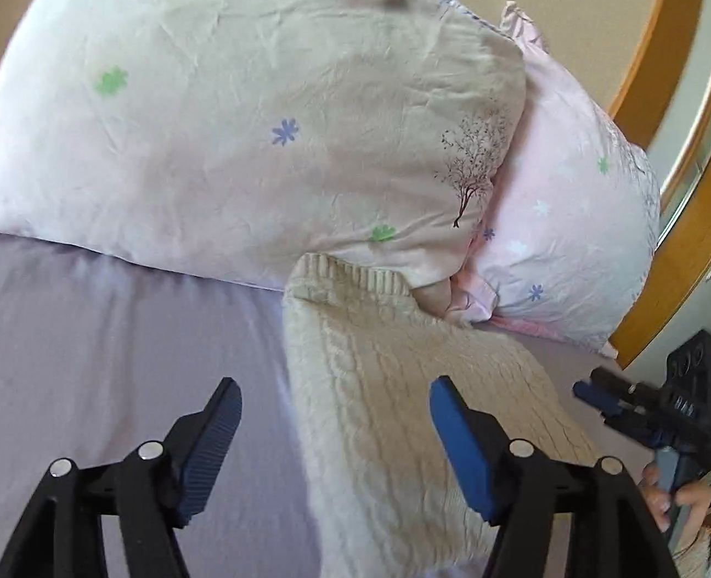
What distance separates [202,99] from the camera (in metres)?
0.175

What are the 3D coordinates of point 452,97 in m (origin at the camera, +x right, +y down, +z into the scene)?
(0.084, -0.163, 0.246)

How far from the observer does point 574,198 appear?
0.357 metres

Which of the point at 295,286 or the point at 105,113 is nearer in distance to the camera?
the point at 105,113

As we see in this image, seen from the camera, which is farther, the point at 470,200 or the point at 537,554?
the point at 470,200

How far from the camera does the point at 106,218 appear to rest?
202 mm

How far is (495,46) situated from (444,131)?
0.385ft

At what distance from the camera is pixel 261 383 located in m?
0.201

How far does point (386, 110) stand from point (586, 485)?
25.2 centimetres

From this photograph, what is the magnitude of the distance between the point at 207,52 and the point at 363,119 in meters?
0.121

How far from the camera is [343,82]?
20.5cm

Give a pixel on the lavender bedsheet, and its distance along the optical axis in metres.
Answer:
[65,358], 0.142 metres

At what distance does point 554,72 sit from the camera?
0.324m

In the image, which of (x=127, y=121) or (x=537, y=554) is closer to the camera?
(x=537, y=554)

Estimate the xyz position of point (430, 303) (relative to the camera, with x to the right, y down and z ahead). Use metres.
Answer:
(0.076, 0.014, 0.336)

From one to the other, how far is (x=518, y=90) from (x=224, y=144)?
29.6cm

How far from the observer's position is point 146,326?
0.189 meters

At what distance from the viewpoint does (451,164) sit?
0.279 metres

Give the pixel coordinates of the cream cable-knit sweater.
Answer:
[410,435]
